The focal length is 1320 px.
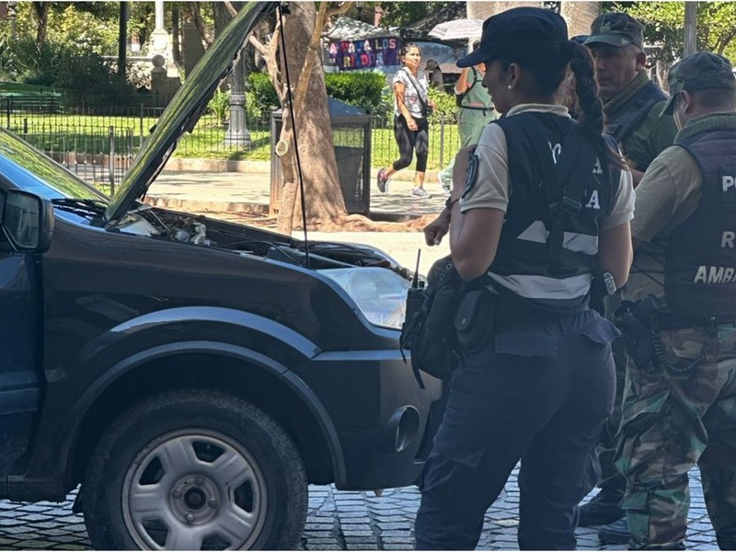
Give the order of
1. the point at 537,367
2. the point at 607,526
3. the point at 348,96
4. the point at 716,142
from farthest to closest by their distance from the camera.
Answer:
the point at 348,96
the point at 607,526
the point at 716,142
the point at 537,367

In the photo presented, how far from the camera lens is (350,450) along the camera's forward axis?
4567mm

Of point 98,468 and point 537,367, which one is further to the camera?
point 98,468

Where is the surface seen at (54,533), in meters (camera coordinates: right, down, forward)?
(-1.27, 1.04, 5.33)

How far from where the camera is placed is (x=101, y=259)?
451 cm

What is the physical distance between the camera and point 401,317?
4757mm

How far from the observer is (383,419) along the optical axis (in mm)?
4570

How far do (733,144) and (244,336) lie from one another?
5.86ft

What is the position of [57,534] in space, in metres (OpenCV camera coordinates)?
(-1.25, 1.04, 5.30)

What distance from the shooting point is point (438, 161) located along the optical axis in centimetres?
2295

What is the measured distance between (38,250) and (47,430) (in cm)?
63

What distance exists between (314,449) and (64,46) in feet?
121

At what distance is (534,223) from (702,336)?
1.29 m

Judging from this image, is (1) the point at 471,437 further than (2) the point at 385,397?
No

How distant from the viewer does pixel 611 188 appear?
3619 mm

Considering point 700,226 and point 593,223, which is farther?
point 700,226

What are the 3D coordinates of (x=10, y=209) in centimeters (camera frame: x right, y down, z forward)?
(-117, -22, 433)

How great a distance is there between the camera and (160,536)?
15.3ft

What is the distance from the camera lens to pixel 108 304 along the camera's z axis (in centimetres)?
450

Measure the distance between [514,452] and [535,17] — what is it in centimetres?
115

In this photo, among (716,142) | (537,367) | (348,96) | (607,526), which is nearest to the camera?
(537,367)

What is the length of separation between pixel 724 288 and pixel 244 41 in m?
1.87

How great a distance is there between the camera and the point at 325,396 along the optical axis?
4.54 m
